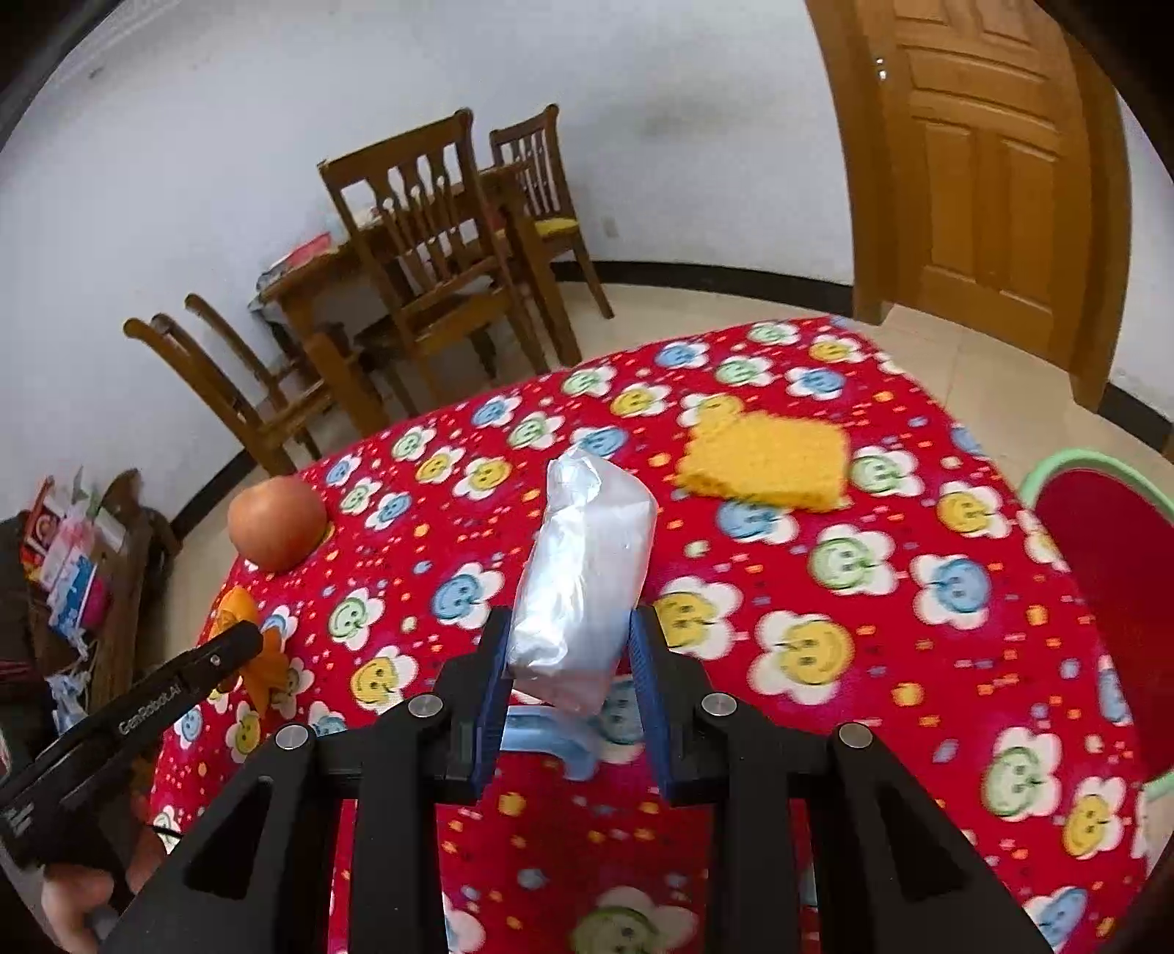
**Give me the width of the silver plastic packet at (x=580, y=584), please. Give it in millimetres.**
roughly 30 mm

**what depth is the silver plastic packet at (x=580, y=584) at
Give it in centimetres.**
roughly 10.6 cm

